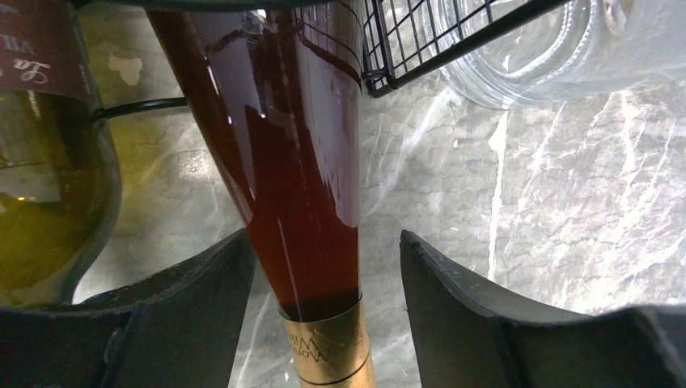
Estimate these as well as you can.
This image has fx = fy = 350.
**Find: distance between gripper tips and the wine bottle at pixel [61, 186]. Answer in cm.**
9.2

